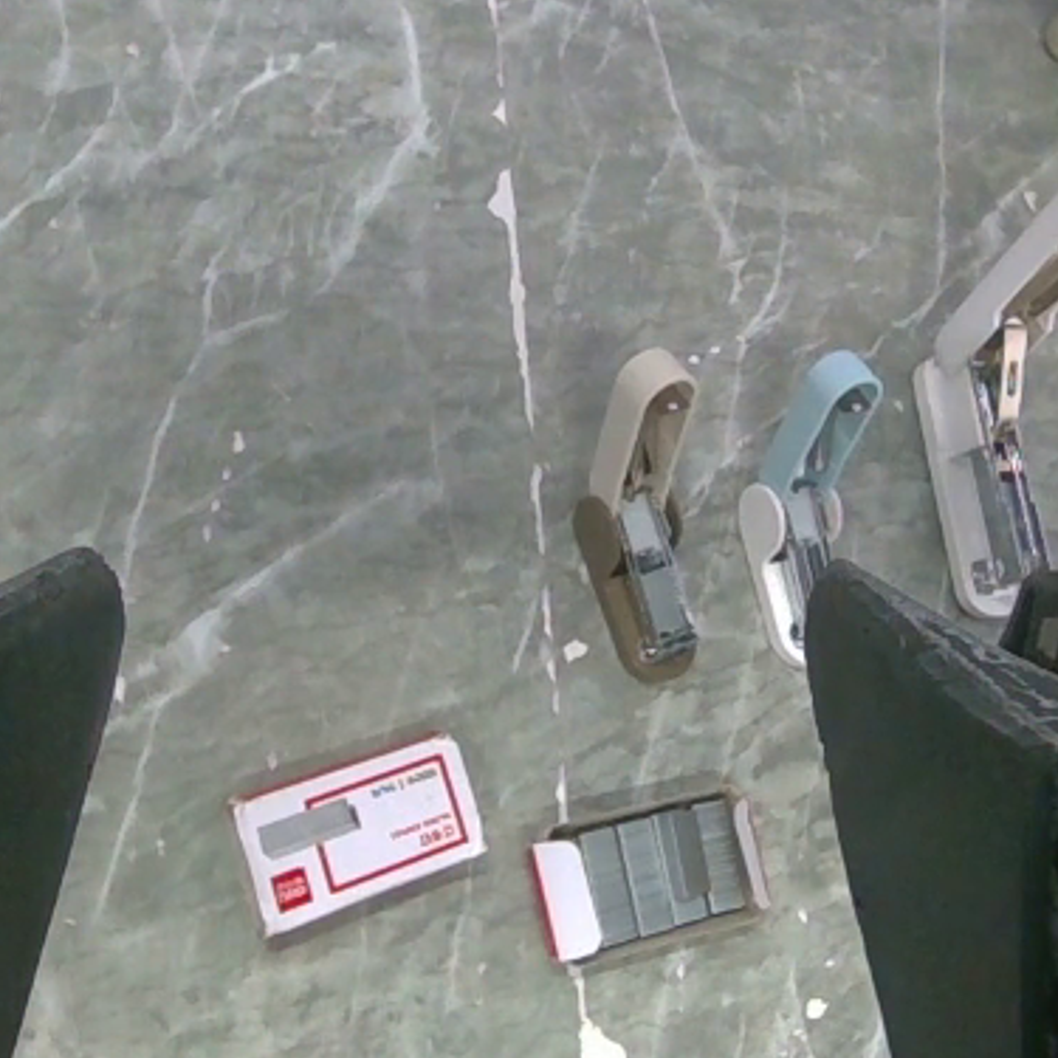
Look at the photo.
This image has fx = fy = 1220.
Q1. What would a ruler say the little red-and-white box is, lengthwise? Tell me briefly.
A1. About 67 mm, I think.

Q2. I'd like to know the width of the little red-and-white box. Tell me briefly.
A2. Maybe 38 mm.

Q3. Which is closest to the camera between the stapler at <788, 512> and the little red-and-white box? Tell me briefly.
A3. The little red-and-white box, it seems.

